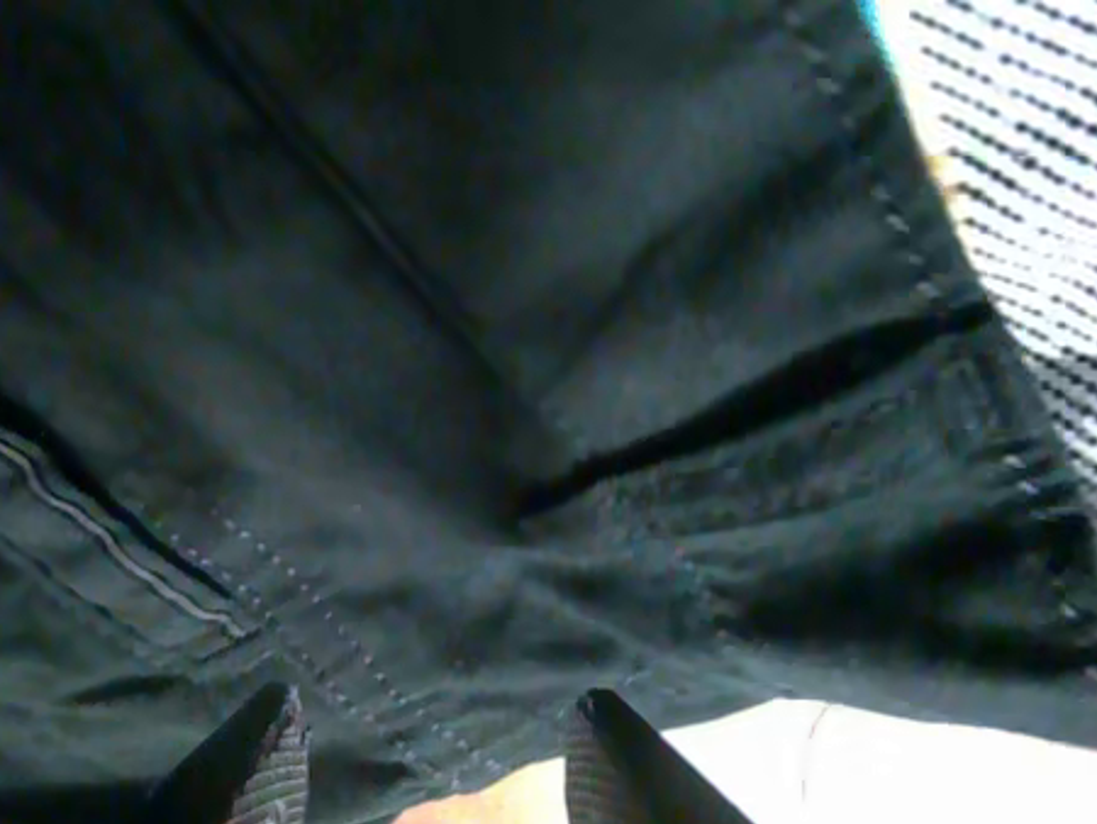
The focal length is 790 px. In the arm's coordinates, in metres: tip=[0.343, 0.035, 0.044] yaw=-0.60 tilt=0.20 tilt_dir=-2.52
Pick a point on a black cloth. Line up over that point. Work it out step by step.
Black cloth: pixel (388, 354)
Spot straight below the gripper: (457, 457)
Offset right in the image: about -0.012 m
Offset up in the image: about 0.019 m
Image right, in the arm's axes = (cos(yaw), sin(yaw)) = (cos(-0.60), sin(-0.60)) = (0.825, -0.565)
Image up, in the arm's axes = (-sin(yaw), cos(yaw)) = (0.565, 0.825)
Move = offset right * image right + offset up * image up = -0.012 * (0.825, -0.565) + 0.019 * (0.565, 0.825) = (0.001, 0.022) m
Goal = tip + move = (0.343, 0.035) + (0.001, 0.022) = (0.344, 0.057) m
Distance to move = sqrt(0.001^2 + 0.022^2) = 0.022 m
Lined up already (within 0.02 m)? 0.022 >= 0.02, so no
